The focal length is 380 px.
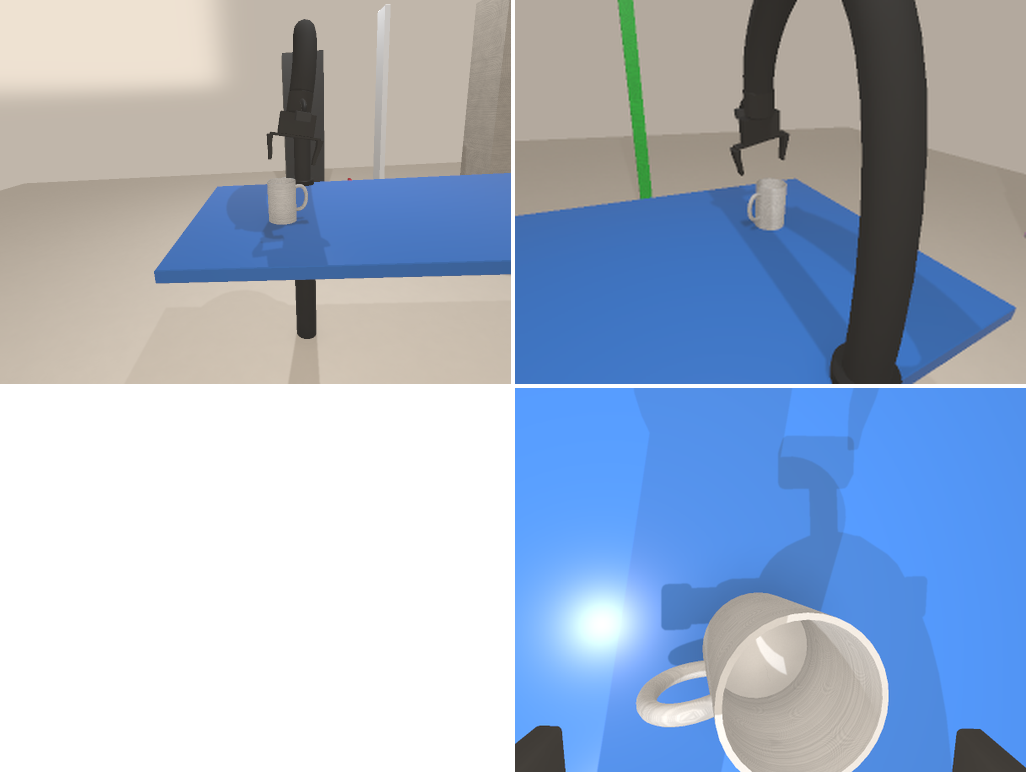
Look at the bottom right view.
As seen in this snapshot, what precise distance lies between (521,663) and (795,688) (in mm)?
175

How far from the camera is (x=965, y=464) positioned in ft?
0.986

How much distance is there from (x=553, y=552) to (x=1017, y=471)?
0.352m

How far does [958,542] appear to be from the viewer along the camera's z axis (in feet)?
0.992

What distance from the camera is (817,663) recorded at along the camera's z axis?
0.825ft

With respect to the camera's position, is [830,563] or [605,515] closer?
[605,515]

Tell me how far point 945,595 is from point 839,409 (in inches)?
6.43

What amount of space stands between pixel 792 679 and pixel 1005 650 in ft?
0.602

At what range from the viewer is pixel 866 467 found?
0.928 ft

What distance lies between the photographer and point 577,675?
246 millimetres

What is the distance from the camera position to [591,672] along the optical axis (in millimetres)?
248

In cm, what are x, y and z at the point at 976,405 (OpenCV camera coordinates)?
(16.1, -13.7, 30.0)

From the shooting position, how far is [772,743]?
0.200 meters

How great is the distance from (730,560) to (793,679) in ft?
0.314

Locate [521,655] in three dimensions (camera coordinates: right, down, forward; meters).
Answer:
(-0.155, 0.047, 0.238)

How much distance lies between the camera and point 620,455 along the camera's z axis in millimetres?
246

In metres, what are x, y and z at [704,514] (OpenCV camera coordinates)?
(-0.045, -0.045, 0.259)

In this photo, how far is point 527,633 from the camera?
0.239m

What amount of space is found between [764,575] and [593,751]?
161 millimetres
